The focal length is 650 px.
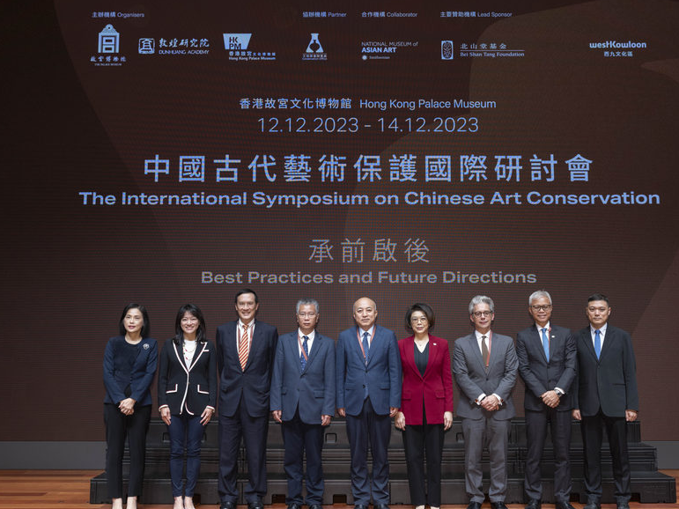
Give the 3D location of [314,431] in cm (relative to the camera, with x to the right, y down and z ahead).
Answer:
(-15, 105, 386)

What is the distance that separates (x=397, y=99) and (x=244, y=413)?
2.73 meters

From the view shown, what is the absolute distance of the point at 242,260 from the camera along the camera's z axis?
514cm

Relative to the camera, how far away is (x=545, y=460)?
13.9 ft

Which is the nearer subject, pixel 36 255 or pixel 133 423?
pixel 133 423

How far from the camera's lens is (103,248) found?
206 inches

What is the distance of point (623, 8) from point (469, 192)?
1.94 metres

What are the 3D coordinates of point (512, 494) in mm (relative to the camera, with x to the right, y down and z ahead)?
(1092, 1517, 4062)

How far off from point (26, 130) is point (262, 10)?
2.15 m

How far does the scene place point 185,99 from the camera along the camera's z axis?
524 centimetres

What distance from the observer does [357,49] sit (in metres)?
5.22

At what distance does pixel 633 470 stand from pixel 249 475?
2.53 metres

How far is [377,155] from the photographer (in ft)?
16.9

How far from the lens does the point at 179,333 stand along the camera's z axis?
4.06 meters

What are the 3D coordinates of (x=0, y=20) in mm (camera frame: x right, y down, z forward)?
(-2776, -1915, 5405)

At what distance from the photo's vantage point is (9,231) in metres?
5.28

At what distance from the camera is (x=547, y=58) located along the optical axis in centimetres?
518

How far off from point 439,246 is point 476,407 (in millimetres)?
1570

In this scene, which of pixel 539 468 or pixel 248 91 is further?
pixel 248 91

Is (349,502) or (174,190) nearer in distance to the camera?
(349,502)

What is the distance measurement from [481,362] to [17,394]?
12.0ft
